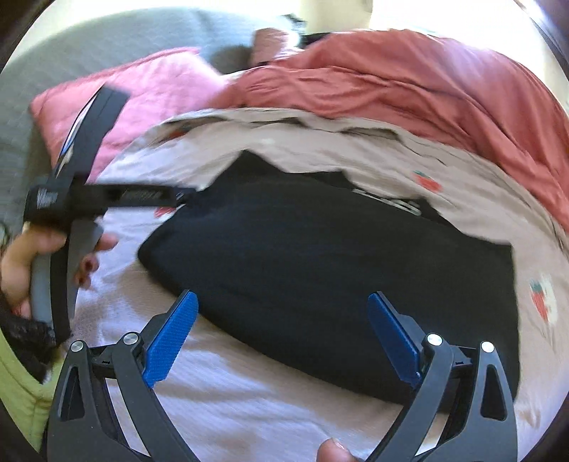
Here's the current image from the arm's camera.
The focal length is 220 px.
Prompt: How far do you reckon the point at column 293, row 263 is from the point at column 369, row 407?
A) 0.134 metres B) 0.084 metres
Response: A) 0.134 metres

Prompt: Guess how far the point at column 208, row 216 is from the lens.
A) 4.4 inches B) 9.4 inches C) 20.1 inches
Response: B) 9.4 inches

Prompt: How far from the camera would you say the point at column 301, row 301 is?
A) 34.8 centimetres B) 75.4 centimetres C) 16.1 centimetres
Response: C) 16.1 centimetres

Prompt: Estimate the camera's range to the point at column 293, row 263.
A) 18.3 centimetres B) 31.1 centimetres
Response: A) 18.3 centimetres

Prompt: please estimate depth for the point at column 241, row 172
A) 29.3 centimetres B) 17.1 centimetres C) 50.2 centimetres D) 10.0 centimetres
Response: A) 29.3 centimetres

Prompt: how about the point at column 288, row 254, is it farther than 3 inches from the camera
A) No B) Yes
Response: B) Yes

